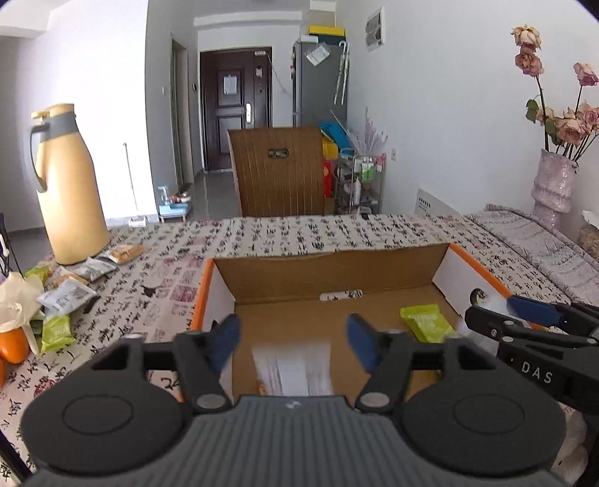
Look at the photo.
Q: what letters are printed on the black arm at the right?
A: the letters PIPER
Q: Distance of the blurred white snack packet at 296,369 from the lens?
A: 26.2cm.
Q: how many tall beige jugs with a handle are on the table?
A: just one
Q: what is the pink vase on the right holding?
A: flowers
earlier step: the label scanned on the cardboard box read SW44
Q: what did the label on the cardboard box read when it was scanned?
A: the label on the box read SW44.
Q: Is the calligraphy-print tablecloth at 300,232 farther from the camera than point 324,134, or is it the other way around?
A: That's point 324,134.
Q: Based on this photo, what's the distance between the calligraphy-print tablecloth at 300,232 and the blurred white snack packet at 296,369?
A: Just about 32.8cm.
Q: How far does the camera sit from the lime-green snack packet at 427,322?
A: 28.4cm or so.
